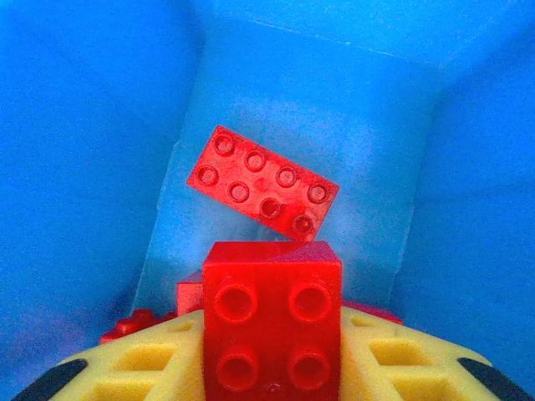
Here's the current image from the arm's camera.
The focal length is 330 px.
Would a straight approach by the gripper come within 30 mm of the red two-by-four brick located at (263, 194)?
Yes.
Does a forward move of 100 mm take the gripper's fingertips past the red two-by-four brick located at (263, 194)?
Yes.
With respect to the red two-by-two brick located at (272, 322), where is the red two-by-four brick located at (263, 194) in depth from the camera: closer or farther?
Farther.
